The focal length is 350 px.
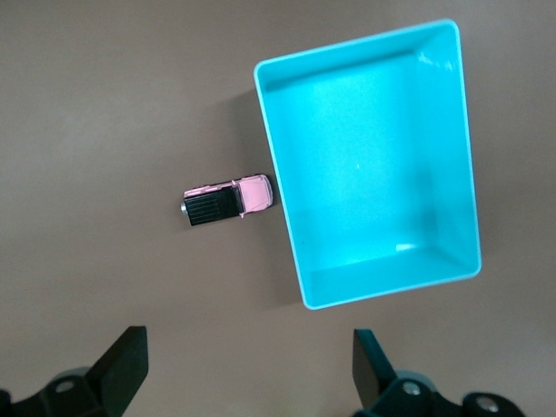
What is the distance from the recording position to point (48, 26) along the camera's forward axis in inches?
18.56

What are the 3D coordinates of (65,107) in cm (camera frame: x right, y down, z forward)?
(-30.2, -14.3, 49.4)

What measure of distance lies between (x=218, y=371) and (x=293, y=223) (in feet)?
0.929

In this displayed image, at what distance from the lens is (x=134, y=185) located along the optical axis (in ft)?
1.705

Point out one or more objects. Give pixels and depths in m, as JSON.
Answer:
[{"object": "bin", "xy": [447, 143], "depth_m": 0.457}, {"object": "toy", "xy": [229, 199], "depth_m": 0.503}]

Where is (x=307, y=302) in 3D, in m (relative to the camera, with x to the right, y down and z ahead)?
(0.039, 0.122, 0.459)

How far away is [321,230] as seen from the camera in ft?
1.779

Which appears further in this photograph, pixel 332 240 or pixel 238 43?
pixel 332 240

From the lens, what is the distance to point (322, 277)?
0.533m

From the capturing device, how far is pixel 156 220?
1.741 feet

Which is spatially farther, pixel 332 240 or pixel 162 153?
pixel 332 240

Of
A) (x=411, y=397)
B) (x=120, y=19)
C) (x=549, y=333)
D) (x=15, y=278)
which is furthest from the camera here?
(x=549, y=333)

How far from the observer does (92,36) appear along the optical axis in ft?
1.559

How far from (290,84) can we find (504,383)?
613mm

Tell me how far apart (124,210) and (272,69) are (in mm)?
299

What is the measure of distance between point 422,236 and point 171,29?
47.4cm

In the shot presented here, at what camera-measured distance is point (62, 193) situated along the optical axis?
1.703ft

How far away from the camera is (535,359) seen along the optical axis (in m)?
0.591
